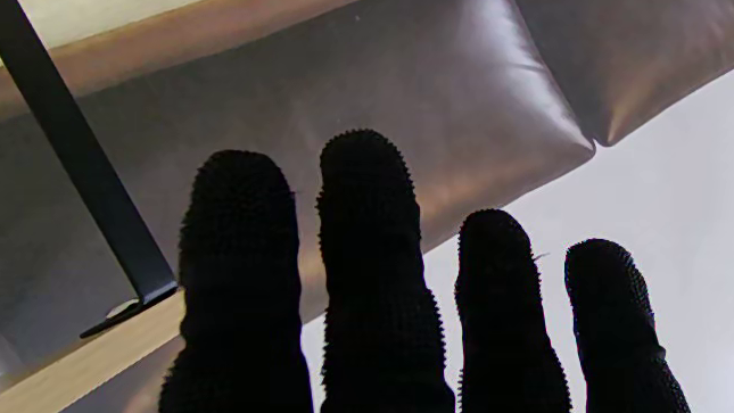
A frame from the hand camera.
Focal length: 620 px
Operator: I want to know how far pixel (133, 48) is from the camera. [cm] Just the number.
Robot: 41.5
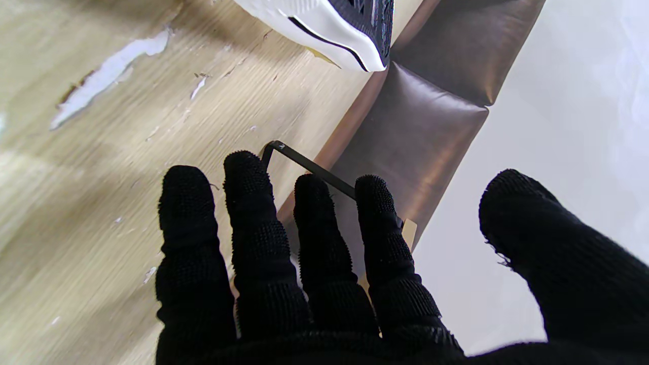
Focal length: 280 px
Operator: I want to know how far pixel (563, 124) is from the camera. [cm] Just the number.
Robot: 46.9
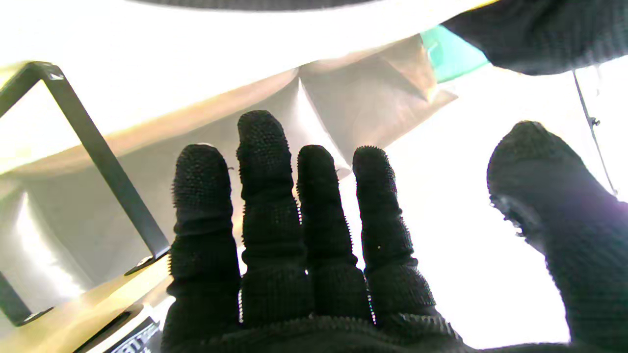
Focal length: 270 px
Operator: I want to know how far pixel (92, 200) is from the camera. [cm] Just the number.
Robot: 32.8
